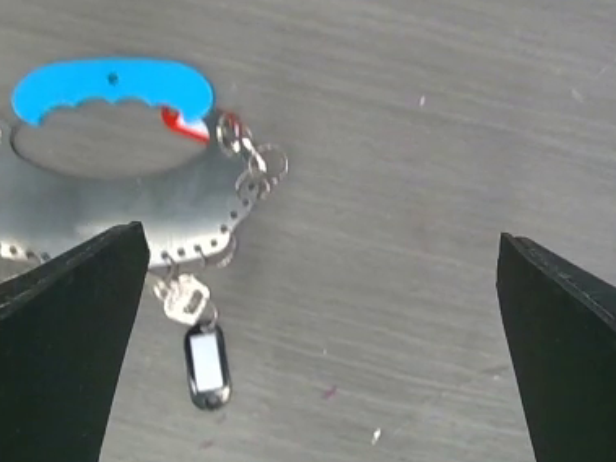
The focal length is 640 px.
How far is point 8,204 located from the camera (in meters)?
0.37

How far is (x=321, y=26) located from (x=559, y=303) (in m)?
0.30

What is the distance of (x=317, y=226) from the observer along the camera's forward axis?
369 mm

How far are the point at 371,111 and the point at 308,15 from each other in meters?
0.07

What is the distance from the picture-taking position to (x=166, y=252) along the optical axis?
1.194ft

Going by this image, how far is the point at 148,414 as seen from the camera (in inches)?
14.25

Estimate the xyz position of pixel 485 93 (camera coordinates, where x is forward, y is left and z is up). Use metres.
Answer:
(0.376, -0.107, 0.083)

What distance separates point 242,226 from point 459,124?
14.2cm

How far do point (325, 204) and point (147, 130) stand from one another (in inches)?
4.45

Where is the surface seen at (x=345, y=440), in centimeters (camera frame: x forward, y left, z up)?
(36.2, -2.1, -11.5)

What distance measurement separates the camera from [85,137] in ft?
1.22

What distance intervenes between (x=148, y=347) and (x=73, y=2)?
0.685 ft

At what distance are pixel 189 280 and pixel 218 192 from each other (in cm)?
5.2

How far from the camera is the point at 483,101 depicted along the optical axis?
37.6 cm

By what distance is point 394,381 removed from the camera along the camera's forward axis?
0.36m

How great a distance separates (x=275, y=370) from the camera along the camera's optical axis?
1.195 ft

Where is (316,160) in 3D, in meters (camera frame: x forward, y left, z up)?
(0.372, -0.005, 0.042)

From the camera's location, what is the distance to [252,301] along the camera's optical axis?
36.6 cm
